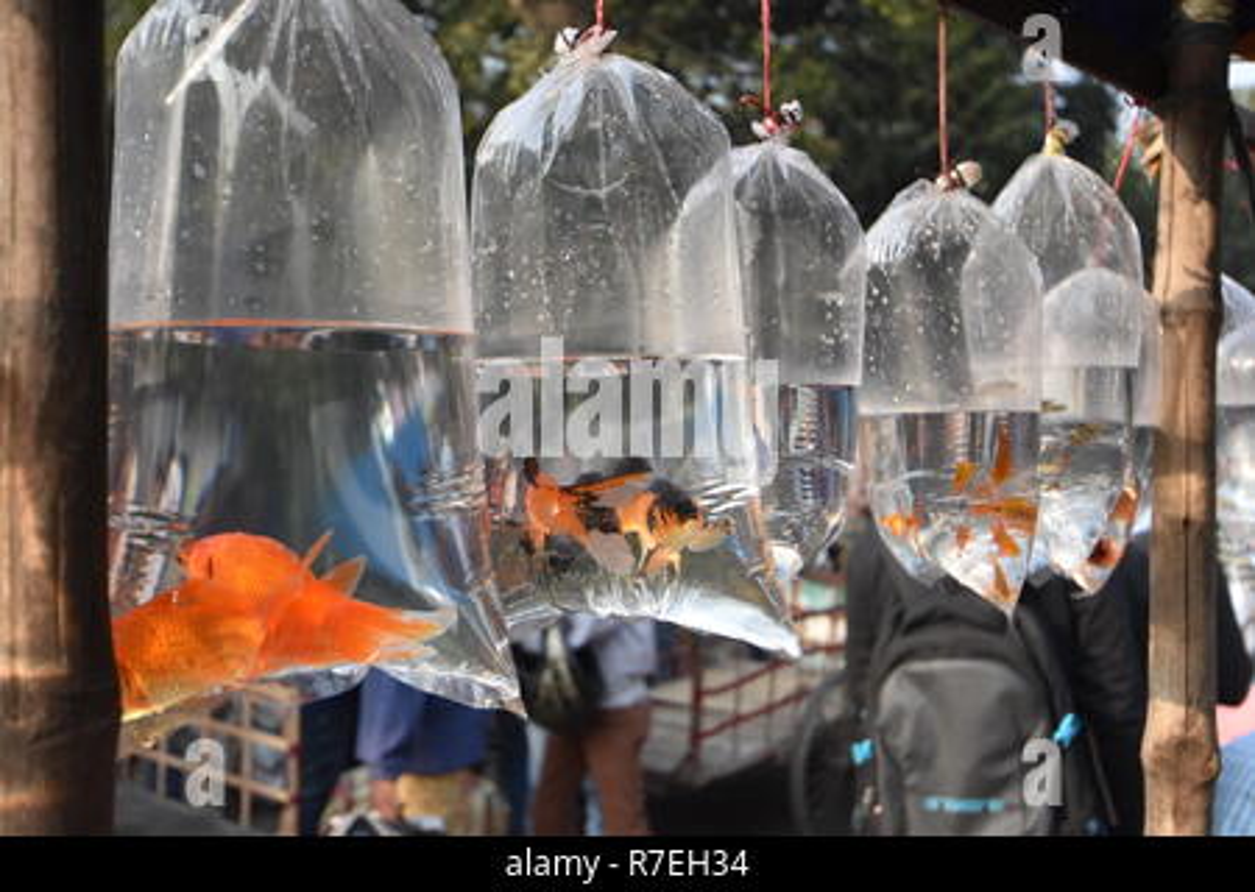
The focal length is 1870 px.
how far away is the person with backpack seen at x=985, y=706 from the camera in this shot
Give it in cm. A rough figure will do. About 369 cm.
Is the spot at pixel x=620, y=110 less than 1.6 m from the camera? No.
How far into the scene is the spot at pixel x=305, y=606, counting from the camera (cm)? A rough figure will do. About 171 cm.
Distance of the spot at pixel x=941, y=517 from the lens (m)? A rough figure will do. About 2.51 m.
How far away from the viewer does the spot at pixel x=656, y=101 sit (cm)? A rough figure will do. About 209 cm.
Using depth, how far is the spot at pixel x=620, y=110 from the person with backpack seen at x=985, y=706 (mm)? About 1968 mm.
